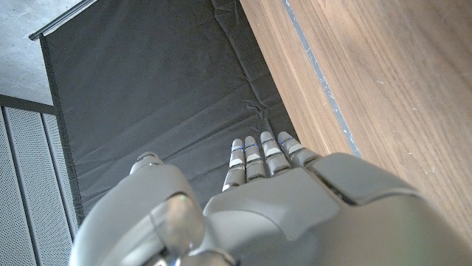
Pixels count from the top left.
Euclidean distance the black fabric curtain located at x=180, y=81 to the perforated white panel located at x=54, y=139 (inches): 53.3
